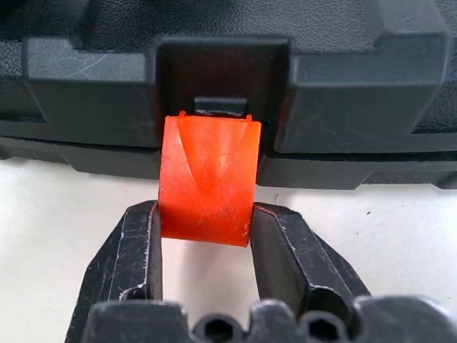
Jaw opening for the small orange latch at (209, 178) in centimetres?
Approx. 2.7 centimetres

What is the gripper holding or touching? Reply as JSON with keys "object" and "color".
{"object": "latch", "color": "orange-red"}

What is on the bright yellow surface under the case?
The surface under the black case is white, not bright yellow.

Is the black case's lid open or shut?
Shut

